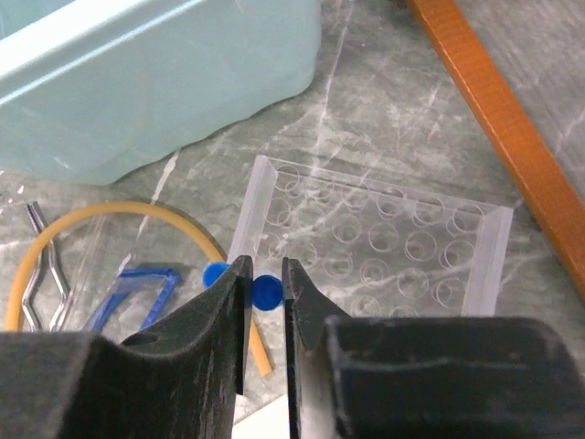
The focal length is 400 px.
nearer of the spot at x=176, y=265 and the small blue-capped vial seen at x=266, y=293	small blue-capped vial seen at x=266, y=293
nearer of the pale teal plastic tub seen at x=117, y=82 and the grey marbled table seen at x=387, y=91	pale teal plastic tub
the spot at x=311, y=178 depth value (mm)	245
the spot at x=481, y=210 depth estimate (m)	0.23
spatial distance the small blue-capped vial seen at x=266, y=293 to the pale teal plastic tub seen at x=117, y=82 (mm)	99
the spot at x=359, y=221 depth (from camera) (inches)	9
